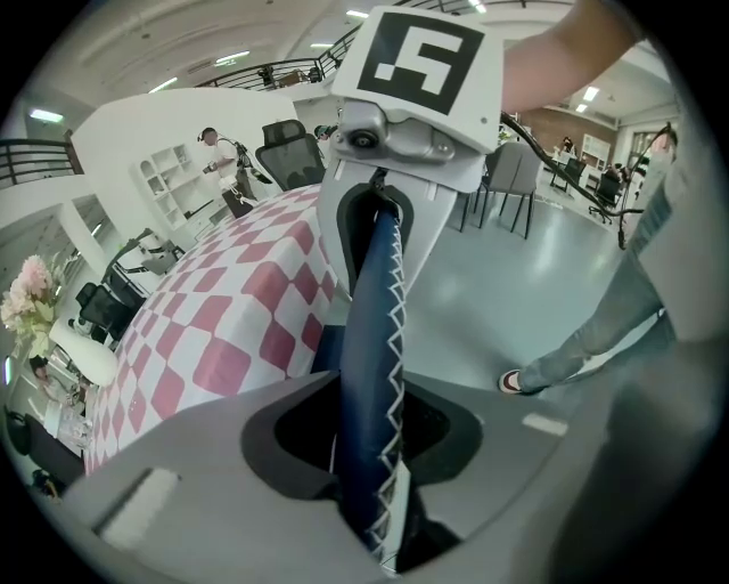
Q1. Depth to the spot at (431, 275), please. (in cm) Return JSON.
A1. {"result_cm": 115.8}

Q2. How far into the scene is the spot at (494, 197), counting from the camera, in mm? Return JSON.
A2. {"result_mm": 1734}

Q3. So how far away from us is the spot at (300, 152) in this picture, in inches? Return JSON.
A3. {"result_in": 43.1}

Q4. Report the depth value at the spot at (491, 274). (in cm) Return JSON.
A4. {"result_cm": 104.5}

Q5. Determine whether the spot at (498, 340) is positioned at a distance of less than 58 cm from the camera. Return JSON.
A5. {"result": false}

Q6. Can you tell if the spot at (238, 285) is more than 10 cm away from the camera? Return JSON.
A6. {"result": true}

